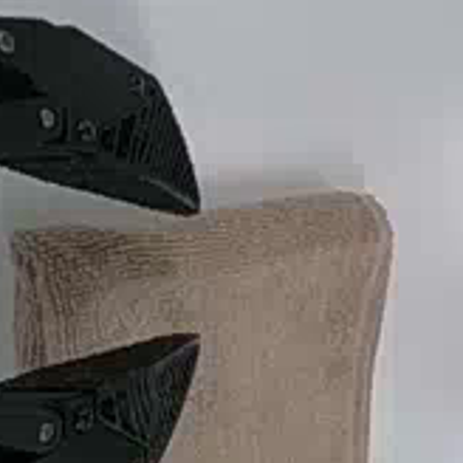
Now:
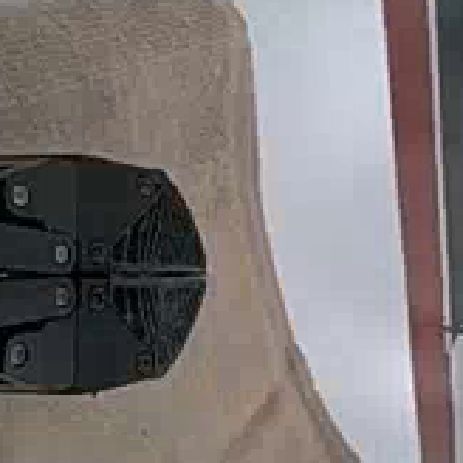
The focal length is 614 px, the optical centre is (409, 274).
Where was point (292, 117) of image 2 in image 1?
[415, 288]
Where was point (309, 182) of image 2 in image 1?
[422, 340]
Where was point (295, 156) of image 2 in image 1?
[412, 320]
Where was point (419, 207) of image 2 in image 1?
out of view
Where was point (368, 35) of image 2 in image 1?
out of view
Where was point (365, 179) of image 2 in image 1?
out of view
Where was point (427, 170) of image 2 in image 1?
out of view
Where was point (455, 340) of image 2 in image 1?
out of view
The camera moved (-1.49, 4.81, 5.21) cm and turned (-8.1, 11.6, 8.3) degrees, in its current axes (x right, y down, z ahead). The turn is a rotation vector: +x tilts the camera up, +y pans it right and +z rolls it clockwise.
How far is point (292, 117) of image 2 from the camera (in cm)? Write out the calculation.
In image 1: (415, 288)
Lens distortion: small
Without the rotation = (415, 288) rotated by (8.1, -11.6, -8.3) degrees = (285, 208)
Parallax in y = 208 - 117 = 91 px
Pixels from centre = 208 - 274 = -66 px
Depth = (focal length * move down - pixels from centre * move ahead) / parallax = (614 * 4.81 - (-66) * 5.21) / 91 = (2953.34 - (-343.86)) / 91 = 3297.2 / 91 = 36.2 cm
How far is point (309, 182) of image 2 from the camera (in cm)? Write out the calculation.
In image 1: (422, 340)
Lens distortion: small
Without the rotation = (422, 340) rotated by (8.1, -11.6, -8.3) degrees = (300, 260)
Parallax in y = 260 - 182 = 78 px
Pixels from centre = 260 - 274 = -14 px
Depth = (focal length * move down - pixels from centre * move ahead) / parallax = (614 * 4.81 - (-14) * 5.21) / 78 = (2953.34 - (-72.94)) / 78 = 3026.28 / 78 = 38.8 cm
